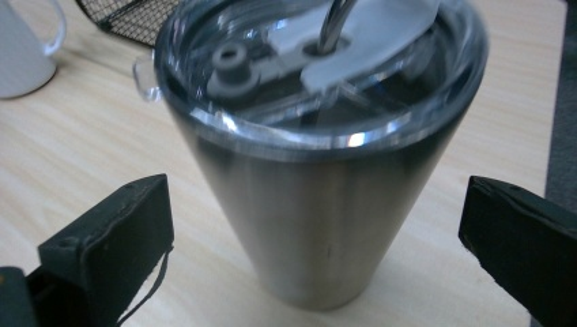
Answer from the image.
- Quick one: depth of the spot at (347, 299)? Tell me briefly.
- Approximately 0.179m.
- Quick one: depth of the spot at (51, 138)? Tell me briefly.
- Approximately 0.295m.
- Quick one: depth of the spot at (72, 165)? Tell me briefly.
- Approximately 0.272m.
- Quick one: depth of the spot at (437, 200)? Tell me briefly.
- Approximately 0.227m.
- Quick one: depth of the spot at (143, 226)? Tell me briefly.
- Approximately 0.071m.
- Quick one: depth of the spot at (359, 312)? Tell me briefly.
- Approximately 0.186m.
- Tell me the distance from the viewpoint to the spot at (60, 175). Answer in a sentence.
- The spot at (60, 175) sits about 0.267m away.
